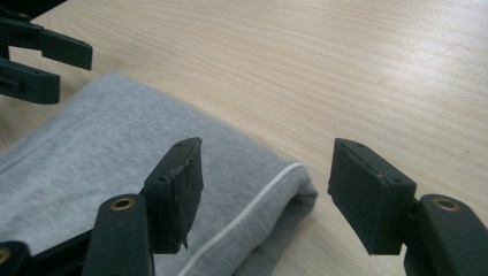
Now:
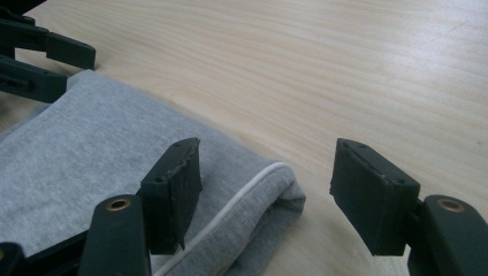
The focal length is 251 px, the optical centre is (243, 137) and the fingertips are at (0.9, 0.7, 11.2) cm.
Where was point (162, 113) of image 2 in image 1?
[190, 116]
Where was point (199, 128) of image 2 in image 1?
[225, 130]
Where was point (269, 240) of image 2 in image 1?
[286, 230]
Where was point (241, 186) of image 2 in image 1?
[266, 182]
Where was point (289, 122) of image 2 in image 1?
[301, 127]
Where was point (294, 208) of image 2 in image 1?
[307, 203]
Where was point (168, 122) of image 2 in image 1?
[196, 124]
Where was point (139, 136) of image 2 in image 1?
[171, 135]
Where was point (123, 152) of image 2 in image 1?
[158, 150]
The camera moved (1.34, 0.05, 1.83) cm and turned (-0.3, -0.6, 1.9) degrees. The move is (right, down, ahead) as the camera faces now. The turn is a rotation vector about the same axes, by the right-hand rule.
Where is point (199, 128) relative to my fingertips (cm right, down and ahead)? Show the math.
Same point in image 1: (225, 130)
Lens distortion: small
Without the rotation = (225, 130) rotated by (0.3, 0.6, -1.9) degrees = (227, 129)
Disparity in x = 227 - 199 = 28 px
Pixels from centre = 227 - 243 = -16 px
Depth = (focal length · move right - pixels from centre · move ahead) / disparity = (251 · 1.34 - (-16) · 1.83) / 28 = (336.34 - (-29.28)) / 28 = 365.62 / 28 = 13.1 cm
Right of the camera = (x - centre x) · depth / focal length = (199 - 243) · 13.1 / 251 = -2.3 cm
Down from the camera = (y - centre y) · depth / focal length = (128 - 137) · 13.1 / 251 = -0.5 cm
Offset = (right, down, depth) - fingertips = (-2.3, -0.5, 13.1) - (0.9, 0.7, 11.2) = (-3.2, -1.2, 1.9) cm
Between the fingers? no
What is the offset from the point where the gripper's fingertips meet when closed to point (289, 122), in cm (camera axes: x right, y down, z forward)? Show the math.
Same point in image 1: (301, 127)
Lens distortion: small
Without the rotation = (301, 127) rotated by (0.3, 0.6, -1.9) degrees = (303, 124)
Disparity in x = 303 - 289 = 14 px
Pixels from centre = 303 - 243 = 60 px
Depth = (focal length · move right - pixels from centre · move ahead) / disparity = (251 · 1.34 - 60 · 1.83) / 14 = (336.34 - 109.8) / 14 = 226.54 / 14 = 16.2 cm
Right of the camera = (x - centre x) · depth / focal length = (289 - 243) · 16.2 / 251 = 3.0 cm
Down from the camera = (y - centre y) · depth / focal length = (122 - 137) · 16.2 / 251 = -1.0 cm
Offset = (right, down, depth) - fingertips = (3.0, -1.0, 16.2) - (0.9, 0.7, 11.2) = (2.1, -1.7, 5.0) cm
Between the fingers? no
